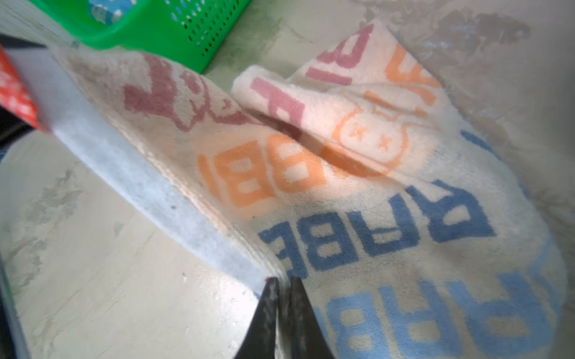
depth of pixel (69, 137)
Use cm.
7.6 cm
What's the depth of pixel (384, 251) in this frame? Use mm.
134 mm
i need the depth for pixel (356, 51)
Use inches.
6.5 in
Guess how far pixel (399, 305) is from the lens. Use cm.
12.5 cm
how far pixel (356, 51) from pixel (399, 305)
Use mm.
175 mm
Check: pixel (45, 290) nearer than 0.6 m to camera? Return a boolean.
true
